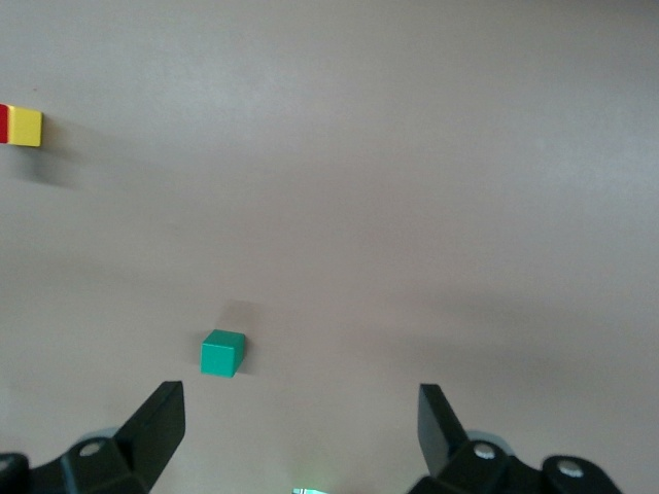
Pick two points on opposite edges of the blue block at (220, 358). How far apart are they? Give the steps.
Real size ≈ 6.2 cm
Endpoints: (218, 374), (225, 332)
Apparent size = √((225 - 218)² + (374 - 332)²) = 43 px
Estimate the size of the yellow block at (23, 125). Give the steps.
Real size ≈ 5.0 cm
Endpoints: (22, 145), (24, 108)
Apparent size = √((24 - 22)² + (145 - 108)²) = 37 px
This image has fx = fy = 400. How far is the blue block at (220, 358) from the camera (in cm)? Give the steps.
Depth = focal length × real size / apparent size = 400 × 6.2 / 43 = 57.7 cm
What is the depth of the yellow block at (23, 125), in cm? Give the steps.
Depth = focal length × real size / apparent size = 400 × 5.0 / 37 = 54.1 cm
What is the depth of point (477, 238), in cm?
56.0
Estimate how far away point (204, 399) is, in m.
0.642
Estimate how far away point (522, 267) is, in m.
0.563
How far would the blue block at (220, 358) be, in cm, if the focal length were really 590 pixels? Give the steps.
Depth = focal length × real size / apparent size = 590 × 6.2 / 43 = 85.1 cm
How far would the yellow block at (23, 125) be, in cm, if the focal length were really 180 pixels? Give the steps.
Depth = focal length × real size / apparent size = 180 × 5.0 / 37 = 24.3 cm
